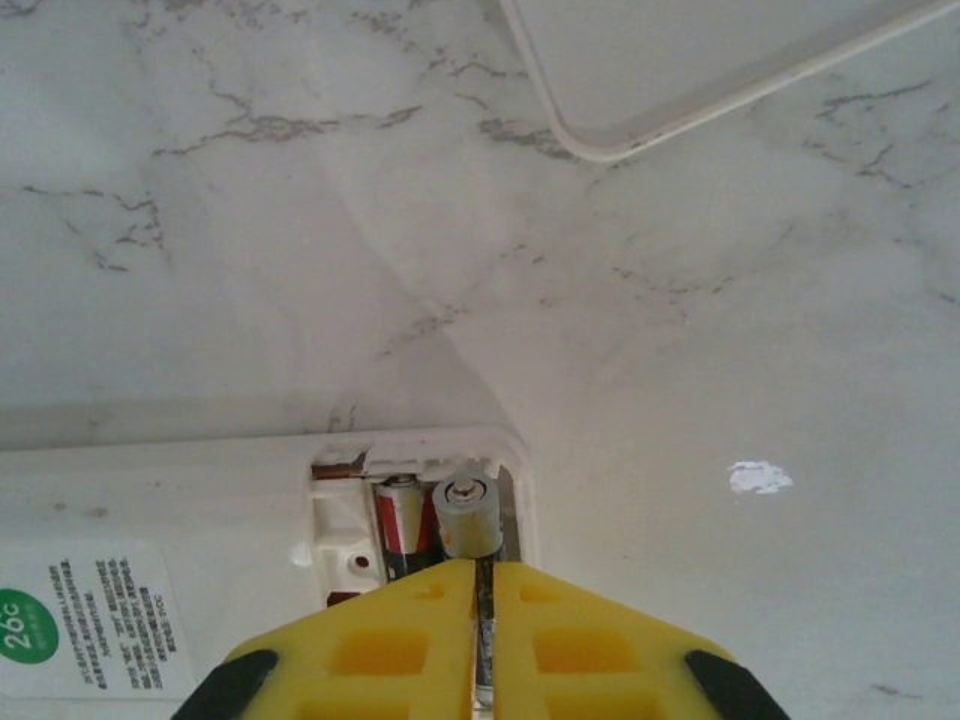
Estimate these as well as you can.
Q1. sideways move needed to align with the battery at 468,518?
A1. left: 2 mm

